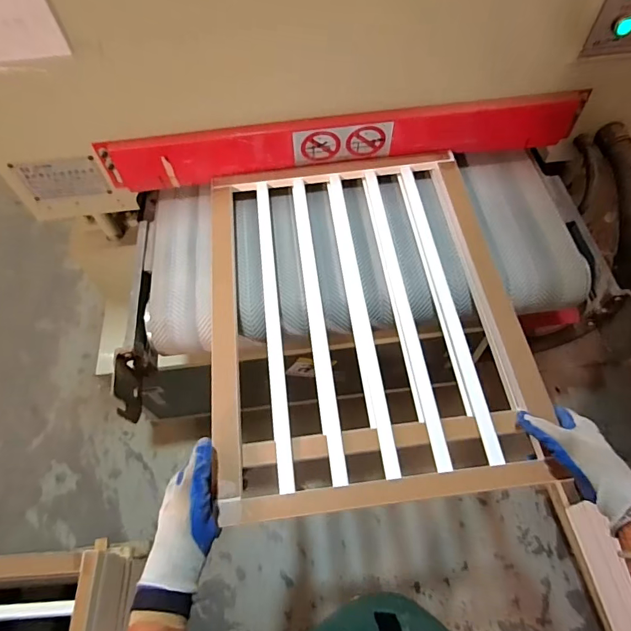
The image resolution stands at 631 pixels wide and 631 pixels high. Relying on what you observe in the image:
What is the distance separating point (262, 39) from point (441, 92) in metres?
0.31

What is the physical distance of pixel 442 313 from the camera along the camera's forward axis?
27.55 inches

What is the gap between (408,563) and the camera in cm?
136.0

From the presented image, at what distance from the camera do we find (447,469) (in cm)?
57.1

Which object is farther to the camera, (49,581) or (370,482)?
(49,581)

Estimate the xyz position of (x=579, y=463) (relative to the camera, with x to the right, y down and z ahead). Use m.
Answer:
(0.305, 0.171, 0.501)

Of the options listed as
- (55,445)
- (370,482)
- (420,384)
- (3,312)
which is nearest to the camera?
(370,482)

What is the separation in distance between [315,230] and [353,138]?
0.608ft

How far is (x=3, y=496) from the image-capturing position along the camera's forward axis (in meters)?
1.60

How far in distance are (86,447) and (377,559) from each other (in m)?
1.10

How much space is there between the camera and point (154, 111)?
2.432ft

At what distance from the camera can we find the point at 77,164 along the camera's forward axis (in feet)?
2.71

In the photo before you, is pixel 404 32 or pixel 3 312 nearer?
pixel 404 32

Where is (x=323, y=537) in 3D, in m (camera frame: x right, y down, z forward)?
(0.026, 0.717, 1.401)

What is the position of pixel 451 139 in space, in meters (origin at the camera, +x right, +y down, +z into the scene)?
(0.268, -0.348, 0.857)

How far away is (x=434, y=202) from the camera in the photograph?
839 mm

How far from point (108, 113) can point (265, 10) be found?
0.31 m

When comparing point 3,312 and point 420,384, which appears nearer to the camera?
point 420,384

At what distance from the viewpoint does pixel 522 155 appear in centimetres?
90.0

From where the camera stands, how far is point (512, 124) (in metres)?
0.83

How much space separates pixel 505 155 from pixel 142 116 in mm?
712

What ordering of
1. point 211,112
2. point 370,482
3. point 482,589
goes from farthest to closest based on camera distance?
1. point 482,589
2. point 211,112
3. point 370,482

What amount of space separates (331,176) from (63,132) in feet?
1.60
